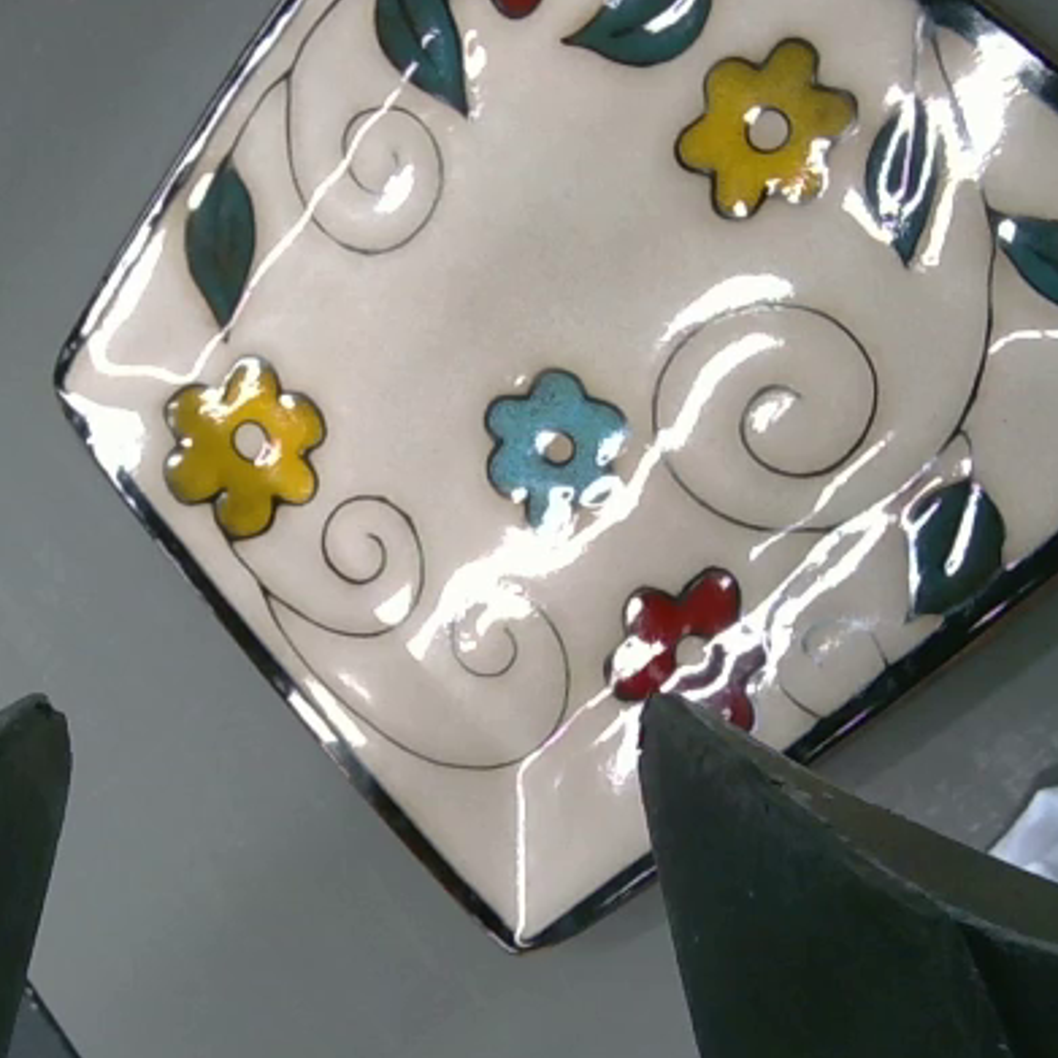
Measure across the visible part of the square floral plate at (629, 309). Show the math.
Actual span ≈ 21.2 cm
Edge pixels: (232, 625), (984, 19)
Span in pixels = √((984 - 232)² + (625 - 19)²) = 966 px
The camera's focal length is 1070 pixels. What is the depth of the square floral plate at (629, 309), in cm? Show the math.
Depth = focal length × actual span / span in pixels = 1070 × 21.2 / 966 = 23.5 cm
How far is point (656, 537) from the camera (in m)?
0.236
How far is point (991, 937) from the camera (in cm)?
6.9
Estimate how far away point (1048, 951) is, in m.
0.065
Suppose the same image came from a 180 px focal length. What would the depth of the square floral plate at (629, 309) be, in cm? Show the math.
Depth = focal length × actual span / span in pixels = 180 × 21.2 / 966 = 4.0 cm
